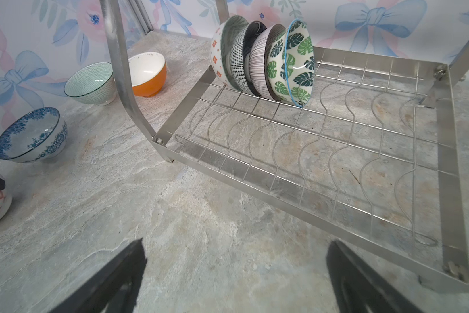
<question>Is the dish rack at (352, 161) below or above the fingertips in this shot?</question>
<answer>The dish rack at (352, 161) appears above the fingertips in the shot.</answer>
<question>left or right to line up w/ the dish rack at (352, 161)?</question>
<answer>Right, no doubt.</answer>
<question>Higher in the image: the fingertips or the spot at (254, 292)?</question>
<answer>In the image, the fingertips appear higher than the spot at (254, 292).</answer>
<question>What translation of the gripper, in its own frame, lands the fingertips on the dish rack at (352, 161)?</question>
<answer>Go 18.3 cm to the right, 7.4 cm down and 19.0 cm forward.</answer>
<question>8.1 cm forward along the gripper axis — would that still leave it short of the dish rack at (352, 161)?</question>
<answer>Yes</answer>
